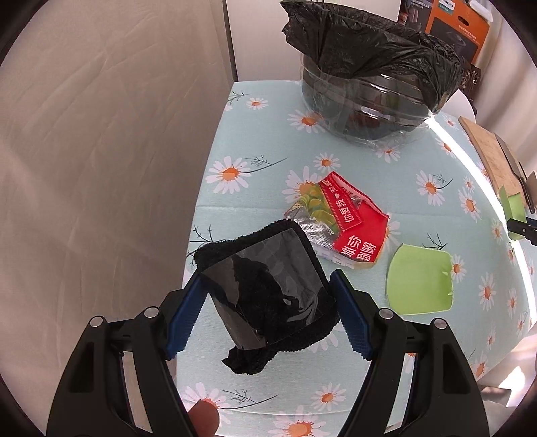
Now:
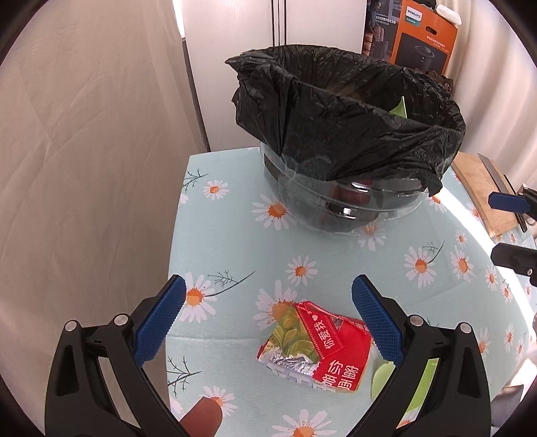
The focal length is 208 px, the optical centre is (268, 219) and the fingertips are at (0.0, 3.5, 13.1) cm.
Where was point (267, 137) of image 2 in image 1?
[309, 50]
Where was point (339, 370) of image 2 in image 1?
[357, 245]
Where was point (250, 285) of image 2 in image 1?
[281, 167]
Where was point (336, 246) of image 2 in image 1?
[357, 152]
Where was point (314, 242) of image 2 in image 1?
[339, 145]
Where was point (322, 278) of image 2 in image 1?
[344, 171]
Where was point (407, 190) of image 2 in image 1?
[411, 96]
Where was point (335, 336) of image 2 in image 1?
[354, 213]
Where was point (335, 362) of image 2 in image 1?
[354, 237]
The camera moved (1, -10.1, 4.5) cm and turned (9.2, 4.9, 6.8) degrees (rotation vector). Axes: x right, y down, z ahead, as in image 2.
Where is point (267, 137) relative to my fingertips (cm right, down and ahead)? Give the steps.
Same point in image 1: (309, 50)
Lens distortion: too large to triangulate
Estimated depth ~ 16.5 cm
Right of the camera ~ 0.0 cm
Down from the camera ~ -6.8 cm
Offset = (right, down, depth) - fingertips = (0.0, -6.8, 16.5) - (0.0, 3.5, 13.1) = (0.0, -10.3, 3.4) cm
Between the fingers? no
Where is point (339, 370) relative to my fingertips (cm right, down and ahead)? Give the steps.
Same point in image 1: (357, 245)
Lens distortion: too large to triangulate
Estimated depth ~ 15.7 cm
Right of the camera ~ 7.0 cm
Down from the camera ~ 15.1 cm
Offset = (right, down, depth) - fingertips = (7.0, 15.1, 15.7) - (0.0, 3.5, 13.1) = (7.0, 11.6, 2.6) cm
Between the fingers? no
